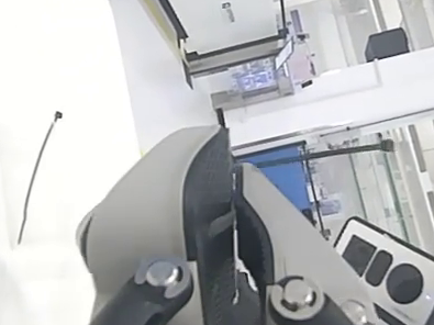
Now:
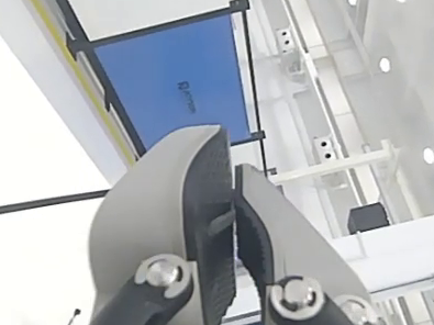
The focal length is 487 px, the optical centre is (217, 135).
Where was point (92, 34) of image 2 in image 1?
out of view
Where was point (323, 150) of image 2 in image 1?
out of view
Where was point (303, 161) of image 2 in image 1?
out of view
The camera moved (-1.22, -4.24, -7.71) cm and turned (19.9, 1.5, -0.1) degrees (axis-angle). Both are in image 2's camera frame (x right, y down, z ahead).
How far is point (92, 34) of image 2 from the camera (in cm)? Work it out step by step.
In image 1: out of view, so can't triangulate
Depth by eye: about 204.0 cm
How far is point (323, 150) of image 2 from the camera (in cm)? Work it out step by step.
In image 1: out of view, so can't triangulate
Depth by eye: about 460.7 cm
